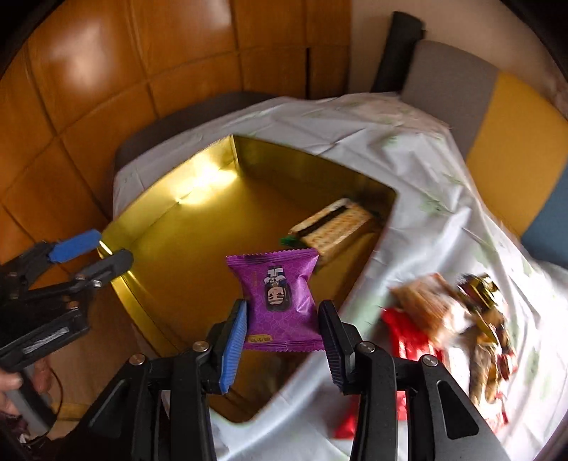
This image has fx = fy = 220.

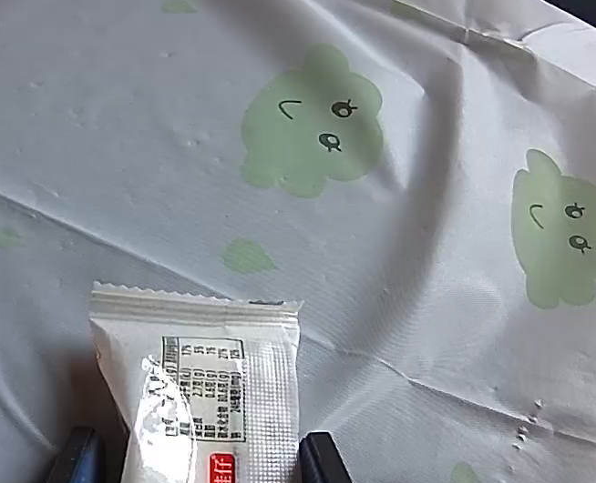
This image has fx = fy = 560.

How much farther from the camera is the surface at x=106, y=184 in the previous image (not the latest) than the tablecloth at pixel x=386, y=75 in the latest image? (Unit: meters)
0.43 m

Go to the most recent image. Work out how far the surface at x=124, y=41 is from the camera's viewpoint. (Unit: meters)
0.19 m

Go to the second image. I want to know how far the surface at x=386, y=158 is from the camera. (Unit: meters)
0.18 m

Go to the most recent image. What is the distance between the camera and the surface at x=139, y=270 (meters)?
0.14 m

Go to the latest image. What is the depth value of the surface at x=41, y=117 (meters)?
0.16 m

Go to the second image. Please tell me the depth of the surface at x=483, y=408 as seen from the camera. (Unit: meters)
0.14 m

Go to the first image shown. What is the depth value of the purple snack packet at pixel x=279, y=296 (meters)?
0.11 m

